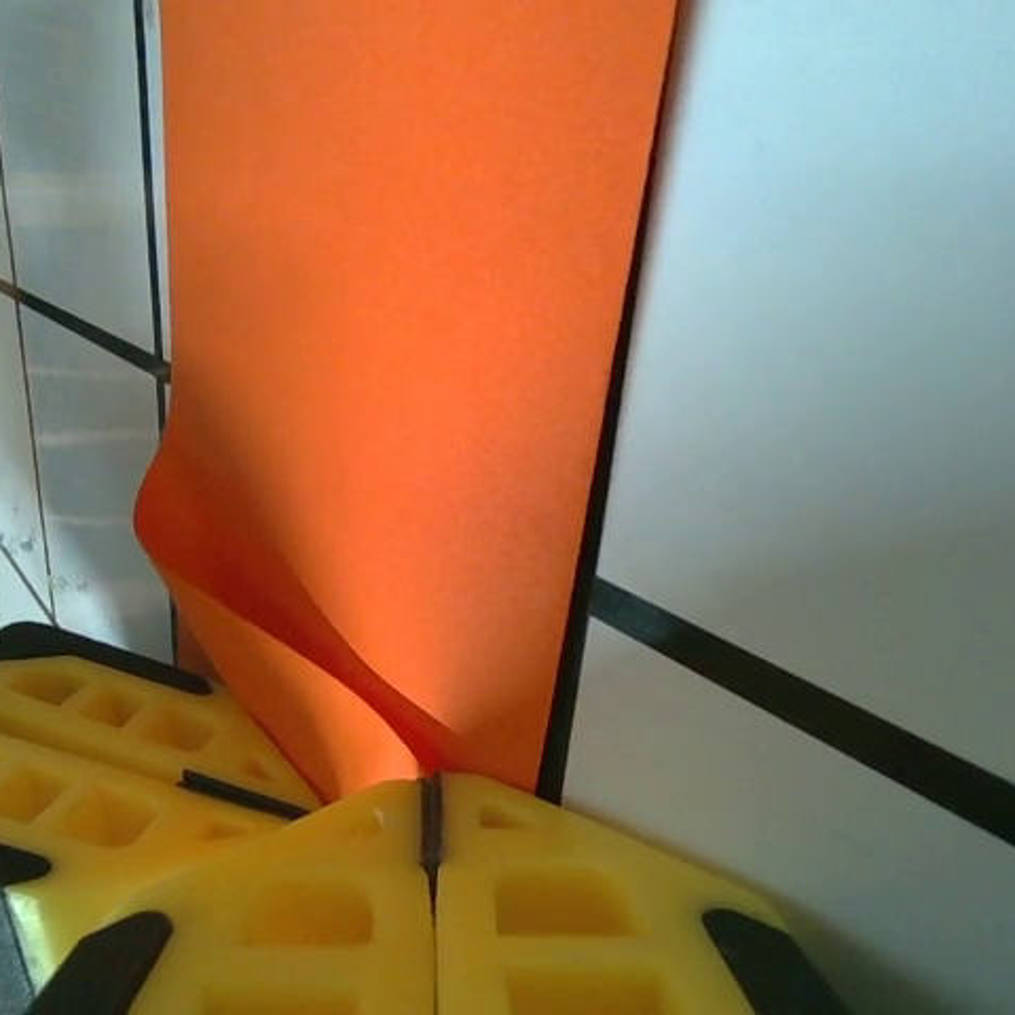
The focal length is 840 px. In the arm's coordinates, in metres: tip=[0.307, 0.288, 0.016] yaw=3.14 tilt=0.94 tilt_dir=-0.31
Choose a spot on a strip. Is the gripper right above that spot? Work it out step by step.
Strip: pixel (988, 802)
Spot straight below the gripper: (474, 806)
Offset right in the picture ≈ 0.050 m
Offset up in the picture ≈ 0.024 m
Picture right, in the arm's axes = (cos(yaw), sin(yaw)) = (cos(3.14), sin(3.14)) = (-1.000, 0.002)
Picture up, in the arm's axes = (-sin(yaw), cos(yaw)) = (-0.002, -1.000)
Move = offset right × picture right + offset up × picture up = 0.050 × (-1.000, 0.002) + 0.024 × (-0.002, -1.000) = (-0.050, -0.024) m
New position = tip + move = (0.307, 0.288) + (-0.050, -0.024) = (0.257, 0.264) m
Distance to move = √((-0.050)² + (-0.024)²) = 0.055 m
Lined up (within 0.02 m)? 0.055 ≥ 0.02, so no
